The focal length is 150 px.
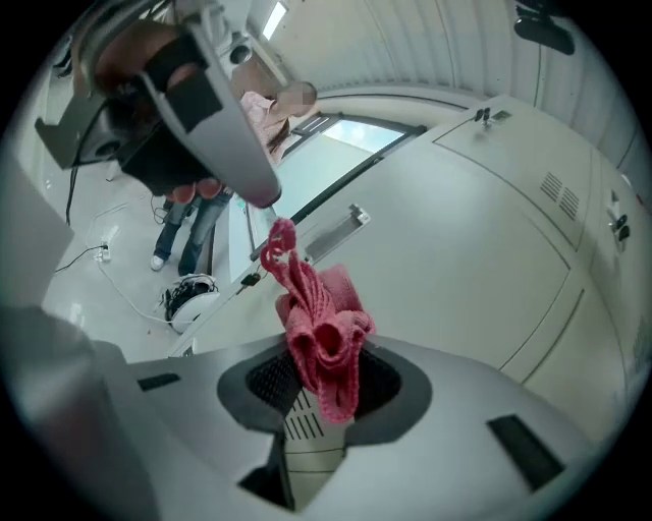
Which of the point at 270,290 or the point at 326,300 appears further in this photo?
the point at 270,290

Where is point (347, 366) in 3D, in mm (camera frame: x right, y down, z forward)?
(12, 58, 72)

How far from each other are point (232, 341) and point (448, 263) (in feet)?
1.04

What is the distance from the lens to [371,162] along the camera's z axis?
1192 millimetres

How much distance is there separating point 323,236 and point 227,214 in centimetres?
187.4

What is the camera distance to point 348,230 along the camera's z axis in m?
0.19

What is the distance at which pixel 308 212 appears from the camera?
1.32 meters

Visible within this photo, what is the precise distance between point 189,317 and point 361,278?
3.499 ft

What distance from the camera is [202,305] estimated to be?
740 millimetres

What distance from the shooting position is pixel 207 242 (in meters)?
1.49

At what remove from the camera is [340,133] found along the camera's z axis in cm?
185.9

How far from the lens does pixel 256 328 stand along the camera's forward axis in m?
0.20

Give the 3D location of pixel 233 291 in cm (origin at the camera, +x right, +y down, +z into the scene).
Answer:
(-17.1, 6.3, 25.8)

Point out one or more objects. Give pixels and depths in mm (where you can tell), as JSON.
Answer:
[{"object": "pink cloth", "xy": [319, 320]}, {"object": "locker door", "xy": [458, 253], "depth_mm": 123}]

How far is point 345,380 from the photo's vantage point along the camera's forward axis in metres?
0.07

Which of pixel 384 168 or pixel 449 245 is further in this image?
pixel 384 168

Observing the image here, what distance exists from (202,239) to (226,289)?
37.72 inches

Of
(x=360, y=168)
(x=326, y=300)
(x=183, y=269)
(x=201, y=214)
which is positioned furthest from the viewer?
(x=360, y=168)
